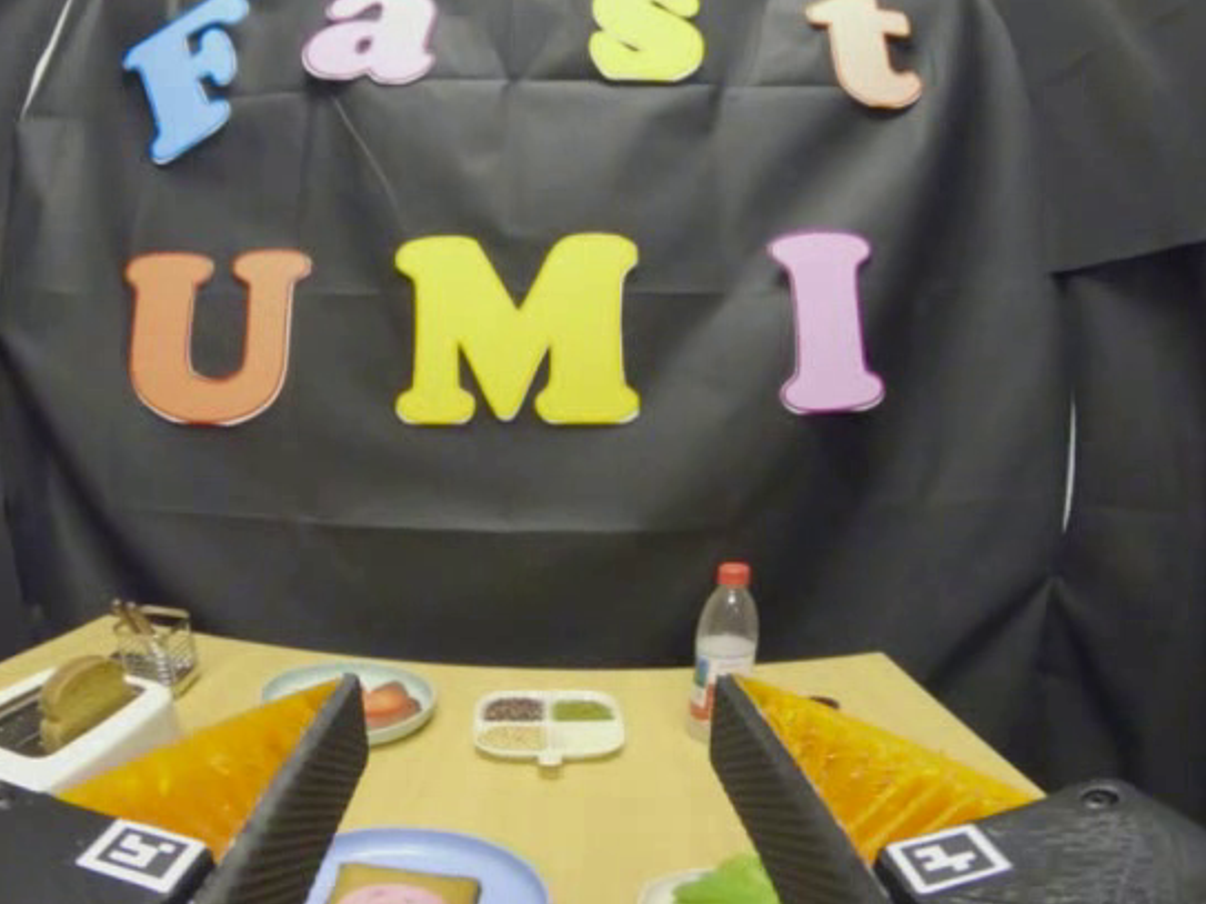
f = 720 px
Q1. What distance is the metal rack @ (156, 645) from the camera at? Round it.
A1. Approx. 26 inches.

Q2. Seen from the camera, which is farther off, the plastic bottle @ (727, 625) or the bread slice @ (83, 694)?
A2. The plastic bottle.

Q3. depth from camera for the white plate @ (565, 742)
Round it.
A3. Approx. 25 inches.

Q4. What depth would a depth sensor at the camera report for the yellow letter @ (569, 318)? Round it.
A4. Approx. 40 inches.

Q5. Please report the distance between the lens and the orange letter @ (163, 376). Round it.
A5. Approx. 39 inches.

